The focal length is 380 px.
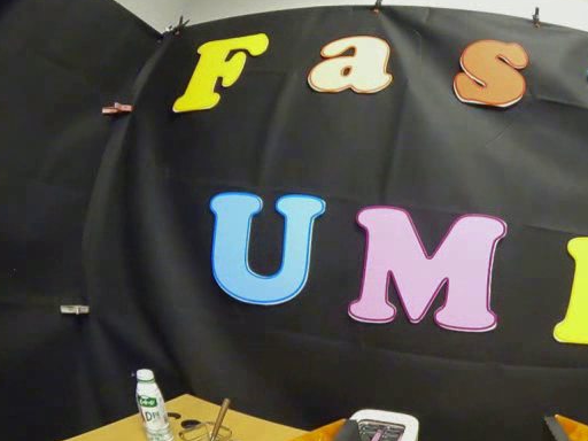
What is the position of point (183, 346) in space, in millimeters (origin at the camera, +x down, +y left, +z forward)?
(376, 348, 980)

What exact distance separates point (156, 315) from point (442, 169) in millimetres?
909

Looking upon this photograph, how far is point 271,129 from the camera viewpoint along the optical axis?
1.045 metres

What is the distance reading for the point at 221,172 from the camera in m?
1.039

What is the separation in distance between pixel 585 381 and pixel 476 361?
1.008 ft

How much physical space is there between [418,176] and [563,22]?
877 millimetres

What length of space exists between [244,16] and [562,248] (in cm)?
133.1

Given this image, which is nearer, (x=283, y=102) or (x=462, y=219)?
(x=462, y=219)

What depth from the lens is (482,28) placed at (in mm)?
940

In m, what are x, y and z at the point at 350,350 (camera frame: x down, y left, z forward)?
(0.369, -0.127, 0.876)

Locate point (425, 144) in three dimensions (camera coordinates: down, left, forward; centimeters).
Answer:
(-23.1, -32.7, 90.3)

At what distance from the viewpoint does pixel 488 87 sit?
0.875 m

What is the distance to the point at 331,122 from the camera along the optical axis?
1007 millimetres

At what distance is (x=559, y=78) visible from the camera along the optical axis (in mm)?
801

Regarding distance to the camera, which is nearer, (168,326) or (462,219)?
(462,219)

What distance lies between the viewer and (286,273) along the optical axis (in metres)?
0.960

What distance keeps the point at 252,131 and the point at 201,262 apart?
427 mm

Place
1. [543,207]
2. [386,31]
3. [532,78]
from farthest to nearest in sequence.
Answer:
[386,31]
[532,78]
[543,207]

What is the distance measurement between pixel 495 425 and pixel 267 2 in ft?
5.742

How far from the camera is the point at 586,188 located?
28.13 inches

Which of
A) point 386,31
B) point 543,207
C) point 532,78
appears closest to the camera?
point 543,207

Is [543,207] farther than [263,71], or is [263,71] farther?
[263,71]

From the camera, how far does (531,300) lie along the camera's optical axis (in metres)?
0.724
